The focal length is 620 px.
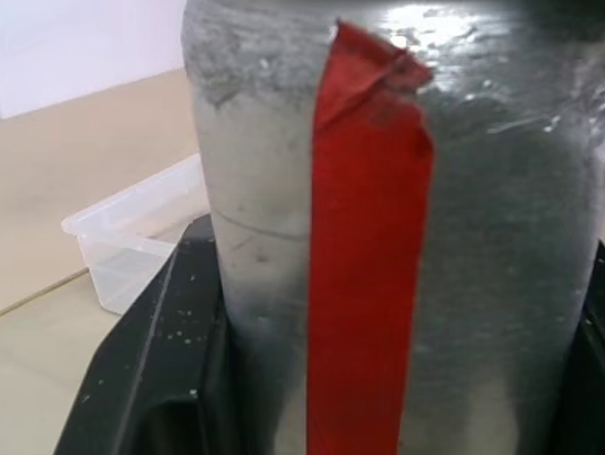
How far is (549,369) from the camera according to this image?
0.212 ft

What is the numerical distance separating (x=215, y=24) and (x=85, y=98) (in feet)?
2.248

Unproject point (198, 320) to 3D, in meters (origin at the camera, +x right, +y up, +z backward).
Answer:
(-0.011, -0.010, -0.067)

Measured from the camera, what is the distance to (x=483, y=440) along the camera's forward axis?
65mm

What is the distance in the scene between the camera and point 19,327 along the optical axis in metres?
0.273

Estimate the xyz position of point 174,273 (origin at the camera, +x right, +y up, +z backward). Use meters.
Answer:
(-0.015, -0.005, -0.073)

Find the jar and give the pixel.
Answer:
(405,278)

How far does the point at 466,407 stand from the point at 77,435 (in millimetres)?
38

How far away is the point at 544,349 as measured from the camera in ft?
0.205

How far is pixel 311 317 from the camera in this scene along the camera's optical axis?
2.23 inches

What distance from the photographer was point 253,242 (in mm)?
61

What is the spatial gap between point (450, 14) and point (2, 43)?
0.665 meters

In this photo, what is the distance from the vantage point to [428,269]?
5.5 centimetres

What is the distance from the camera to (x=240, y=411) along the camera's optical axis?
0.073 metres

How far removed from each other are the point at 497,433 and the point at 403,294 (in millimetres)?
22
